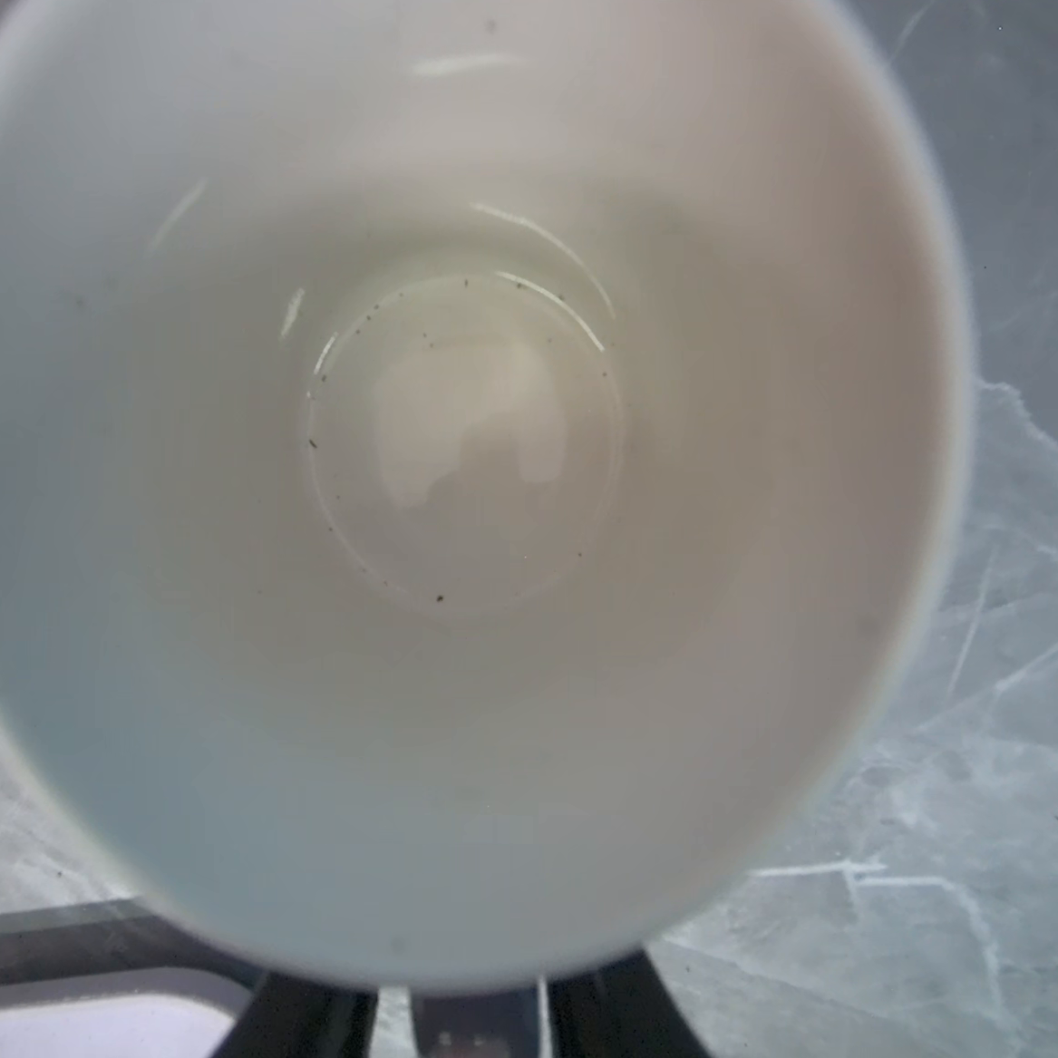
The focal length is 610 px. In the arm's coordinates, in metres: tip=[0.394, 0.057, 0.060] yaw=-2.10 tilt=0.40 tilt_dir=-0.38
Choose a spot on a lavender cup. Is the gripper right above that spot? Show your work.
Lavender cup: at (437, 465)
Going straight down, the gripper lands at: (479, 722)
Gap right in the picture ≈ -0.009 m
Gap up in the picture ≈ 0.056 m
Picture right, in the arm's axes = (cos(yaw), sin(yaw)) = (cos(-2.10), sin(-2.10)) = (-0.505, -0.863)
Picture up, in the arm's axes = (-sin(yaw), cos(yaw)) = (0.863, -0.505)
Move = gap right × picture right + gap up × picture up = -0.009 × (-0.505, -0.863) + 0.056 × (0.863, -0.505) = (0.053, -0.021) m
Target = tip + move = (0.394, 0.057) + (0.053, -0.021) = (0.447, 0.036) m
Length of the move = √(0.053² + (-0.021)²) = 0.057 m
Lined up (within 0.02 m)? 0.057 ≥ 0.02, so no
